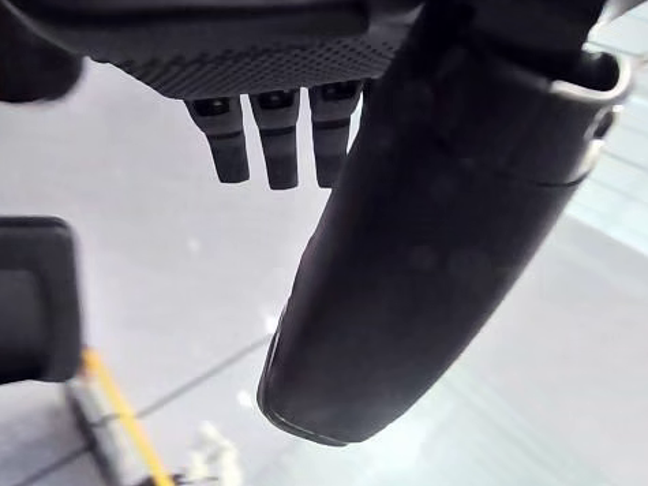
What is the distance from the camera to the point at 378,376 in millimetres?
75

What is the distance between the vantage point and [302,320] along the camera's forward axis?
0.076 meters

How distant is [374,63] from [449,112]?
0.037 metres

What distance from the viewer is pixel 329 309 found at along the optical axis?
70 mm

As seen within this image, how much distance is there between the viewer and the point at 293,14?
0.167 ft

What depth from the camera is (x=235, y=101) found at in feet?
0.480

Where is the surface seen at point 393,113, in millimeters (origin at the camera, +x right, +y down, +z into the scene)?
(9, -17, 54)

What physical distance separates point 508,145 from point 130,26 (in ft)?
0.159

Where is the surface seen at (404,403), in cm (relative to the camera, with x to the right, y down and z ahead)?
(1.6, 3.1, 8.1)

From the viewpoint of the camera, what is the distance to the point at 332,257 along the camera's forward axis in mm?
66

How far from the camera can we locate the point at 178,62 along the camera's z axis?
0.073 metres

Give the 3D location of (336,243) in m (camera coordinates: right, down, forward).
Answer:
(0.002, 0.000, 0.065)

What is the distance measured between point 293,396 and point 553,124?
0.067m

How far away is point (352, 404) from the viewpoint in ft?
0.268

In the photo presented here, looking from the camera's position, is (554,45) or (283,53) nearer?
(554,45)

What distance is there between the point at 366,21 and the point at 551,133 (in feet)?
0.088

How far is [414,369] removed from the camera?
7.3 cm

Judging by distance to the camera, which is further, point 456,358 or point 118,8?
point 456,358

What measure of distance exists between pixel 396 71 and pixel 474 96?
11mm
